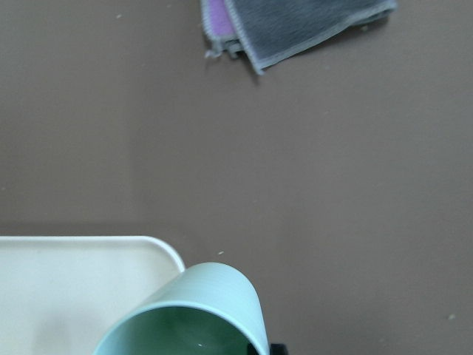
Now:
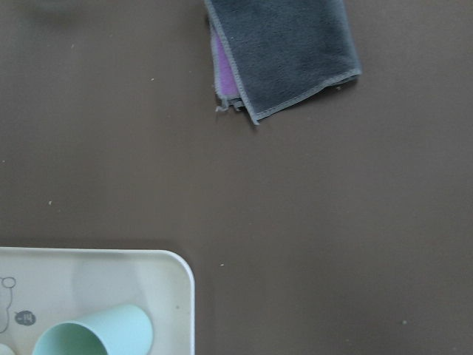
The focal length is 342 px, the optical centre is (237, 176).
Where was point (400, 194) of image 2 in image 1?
[439, 160]
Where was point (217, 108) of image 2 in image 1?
[207, 53]
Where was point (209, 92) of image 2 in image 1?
[196, 32]
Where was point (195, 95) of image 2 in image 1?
[178, 36]
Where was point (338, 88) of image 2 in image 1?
[365, 28]
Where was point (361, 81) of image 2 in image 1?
[394, 18]
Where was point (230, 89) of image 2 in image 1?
[223, 27]
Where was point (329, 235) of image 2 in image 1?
[351, 212]
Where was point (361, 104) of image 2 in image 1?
[393, 48]
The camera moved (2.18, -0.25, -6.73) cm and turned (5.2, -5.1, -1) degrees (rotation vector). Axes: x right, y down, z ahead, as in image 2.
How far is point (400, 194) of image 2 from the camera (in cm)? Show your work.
Match in image 1: (439, 160)
Lens distortion: small
Corrected for the turn = (439, 160) rotated by (-5.2, 5.1, 1) degrees = (483, 195)
Shift in x = 483 - 400 = 83 px
Pixels from centre = 483 - 237 = 246 px
Depth = (focal length · move right - pixels from centre · move ahead) / shift = (342 · 2.18 - 246 · (-6.73)) / 83 = (745.56 - (-1655.58)) / 83 = 2401.14 / 83 = 28.9 cm
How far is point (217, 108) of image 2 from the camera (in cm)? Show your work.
Match in image 1: (207, 53)
Lens distortion: small
Corrected for the turn = (207, 53) rotated by (-5.2, 5.1, 1) degrees = (240, 87)
Shift in x = 240 - 217 = 23 px
Pixels from centre = 240 - 237 = 3 px
Depth = (focal length · move right - pixels from centre · move ahead) / shift = (342 · 2.18 - 3 · (-6.73)) / 23 = (745.56 - (-20.19)) / 23 = 765.75 / 23 = 33.3 cm
